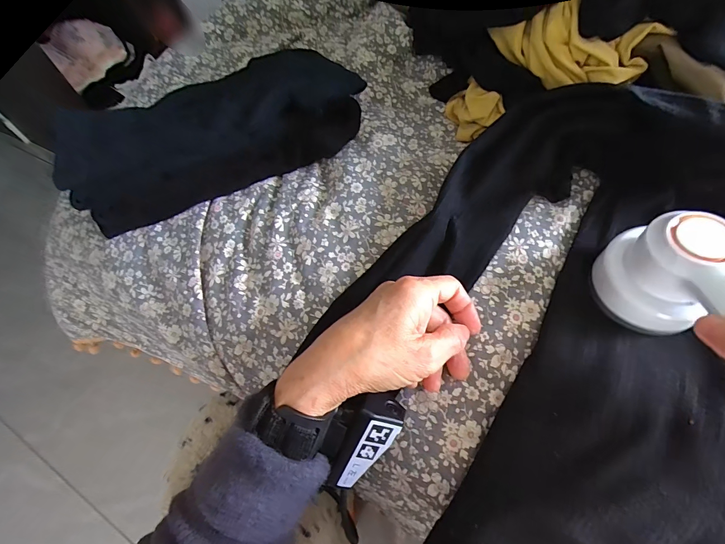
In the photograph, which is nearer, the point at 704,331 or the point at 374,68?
the point at 704,331

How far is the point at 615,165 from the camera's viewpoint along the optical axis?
31.3 cm

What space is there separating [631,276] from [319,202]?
265mm

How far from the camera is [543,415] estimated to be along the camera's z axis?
9.49 inches

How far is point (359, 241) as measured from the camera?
1.044ft

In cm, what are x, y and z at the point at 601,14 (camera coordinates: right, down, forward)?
(18.8, -20.3, 27.7)

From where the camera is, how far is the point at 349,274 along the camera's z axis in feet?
1.012

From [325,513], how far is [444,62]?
0.517 metres

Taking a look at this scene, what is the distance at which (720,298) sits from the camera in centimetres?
20.6

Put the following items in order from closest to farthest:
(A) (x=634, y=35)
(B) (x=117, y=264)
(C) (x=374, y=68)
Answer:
(A) (x=634, y=35) → (B) (x=117, y=264) → (C) (x=374, y=68)

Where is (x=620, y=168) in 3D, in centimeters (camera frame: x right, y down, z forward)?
(23.0, -9.2, 31.3)

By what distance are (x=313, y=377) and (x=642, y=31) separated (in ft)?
1.186

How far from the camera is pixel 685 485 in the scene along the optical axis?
216mm

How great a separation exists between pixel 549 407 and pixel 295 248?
24.0cm

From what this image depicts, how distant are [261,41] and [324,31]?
0.308 ft

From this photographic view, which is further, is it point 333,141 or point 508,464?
point 333,141

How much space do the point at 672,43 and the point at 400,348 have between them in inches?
12.45

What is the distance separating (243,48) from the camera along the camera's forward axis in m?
0.486

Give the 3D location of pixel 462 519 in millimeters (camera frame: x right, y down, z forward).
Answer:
(66, 164, 232)

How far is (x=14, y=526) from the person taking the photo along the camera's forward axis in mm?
808

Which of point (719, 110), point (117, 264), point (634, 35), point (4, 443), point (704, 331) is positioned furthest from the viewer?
point (4, 443)

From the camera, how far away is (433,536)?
9.54 inches

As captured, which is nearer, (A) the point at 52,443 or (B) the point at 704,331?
(B) the point at 704,331
